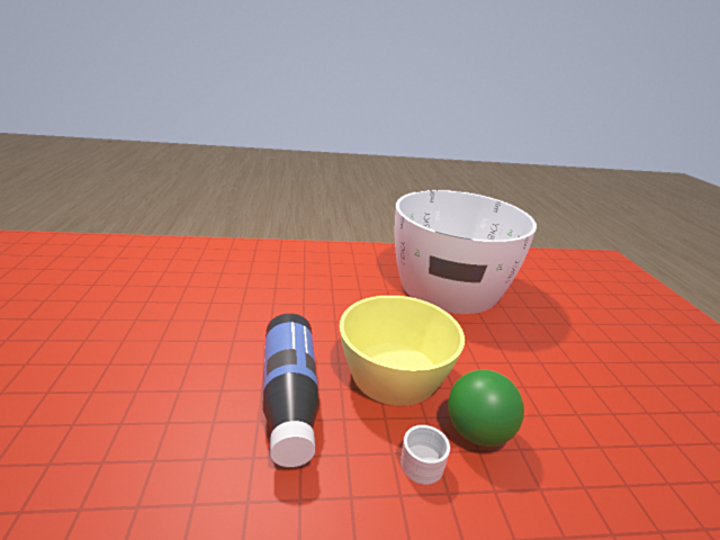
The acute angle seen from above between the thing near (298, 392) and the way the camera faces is 12°.
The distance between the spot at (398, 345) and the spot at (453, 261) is 10.6 cm.
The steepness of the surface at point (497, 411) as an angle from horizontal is 50°.
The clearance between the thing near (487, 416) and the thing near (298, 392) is 10.0 cm.
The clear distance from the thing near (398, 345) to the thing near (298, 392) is 2.5 cm.
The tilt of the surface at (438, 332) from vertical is 15°.
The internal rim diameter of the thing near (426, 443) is 2.9 cm.
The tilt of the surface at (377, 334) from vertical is 19°.
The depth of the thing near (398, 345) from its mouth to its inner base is 4.7 cm.
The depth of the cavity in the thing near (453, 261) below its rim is 9.8 cm.
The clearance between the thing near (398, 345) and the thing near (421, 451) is 3.2 cm.
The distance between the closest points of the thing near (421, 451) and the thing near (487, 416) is 1.5 cm.
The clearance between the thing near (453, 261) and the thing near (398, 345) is 6.0 cm.
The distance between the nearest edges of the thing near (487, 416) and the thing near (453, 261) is 13.3 cm.
